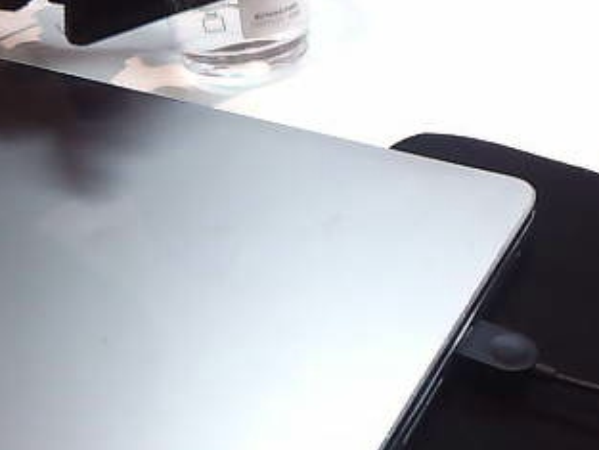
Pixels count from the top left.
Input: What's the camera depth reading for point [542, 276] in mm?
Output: 269 mm
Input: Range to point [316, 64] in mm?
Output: 408 mm
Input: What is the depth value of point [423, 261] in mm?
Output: 253 mm
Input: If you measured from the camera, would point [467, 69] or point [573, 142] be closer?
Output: Point [573, 142]
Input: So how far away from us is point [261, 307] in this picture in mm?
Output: 243 mm
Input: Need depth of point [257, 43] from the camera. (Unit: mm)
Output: 394 mm
